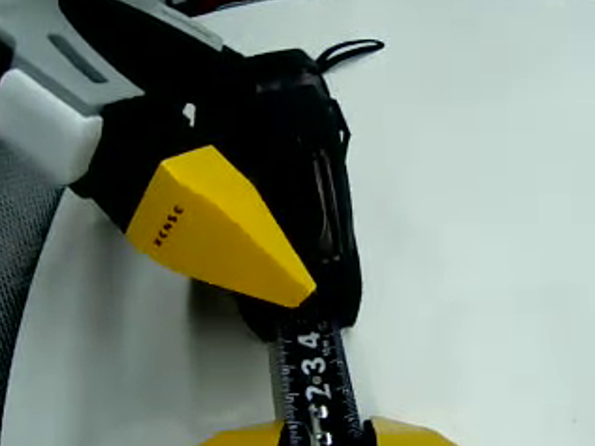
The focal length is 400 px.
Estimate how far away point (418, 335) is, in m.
0.146
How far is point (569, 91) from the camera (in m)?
0.247
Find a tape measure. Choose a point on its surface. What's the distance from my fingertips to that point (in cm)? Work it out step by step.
Where the fingertips would meet: at (326, 417), depth ~ 12.5 cm
Tape measure: at (313, 384), depth ~ 11.8 cm
Ahead = object depth - fingertip depth = 11.8 - 12.5 = -0.7 cm
Right of the fingertips ~ -0.4 cm
Down from the fingertips ~ -1.5 cm
Straight-line distance = sqrt(ahead**2 + right**2 + down**2) = sqrt((-0.7)**2 + (-0.4)**2 + (-1.5)**2) = 1.7 cm
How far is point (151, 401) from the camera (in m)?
0.138
